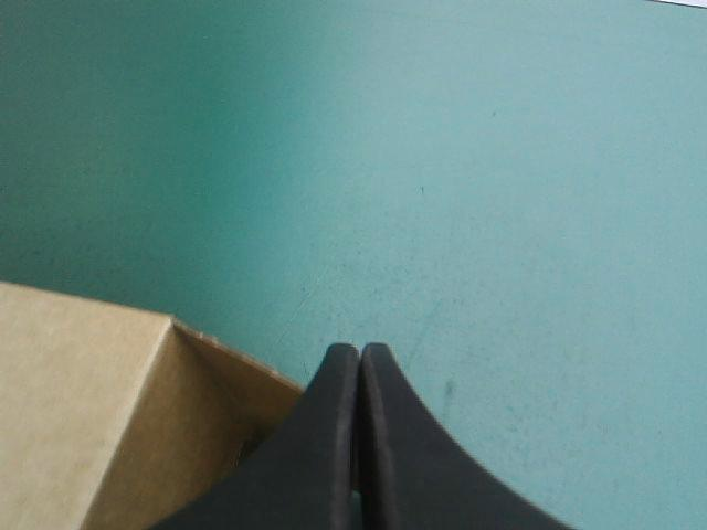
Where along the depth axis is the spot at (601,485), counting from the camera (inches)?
13.3 in.
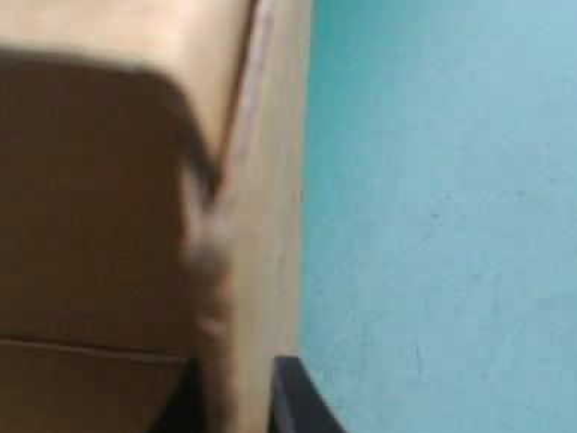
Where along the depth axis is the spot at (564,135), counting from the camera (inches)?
11.8 in.
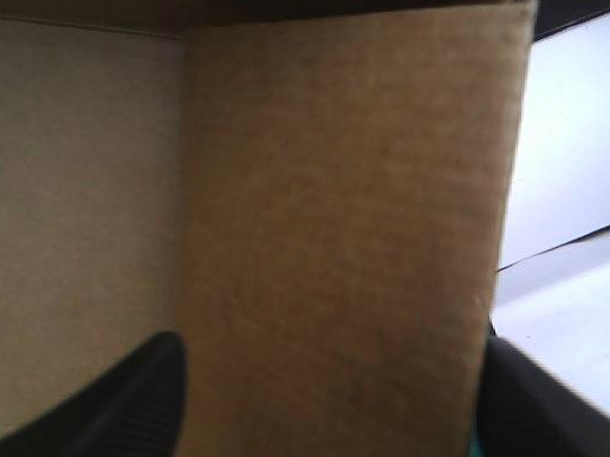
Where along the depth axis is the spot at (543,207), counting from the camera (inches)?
13.3 in.
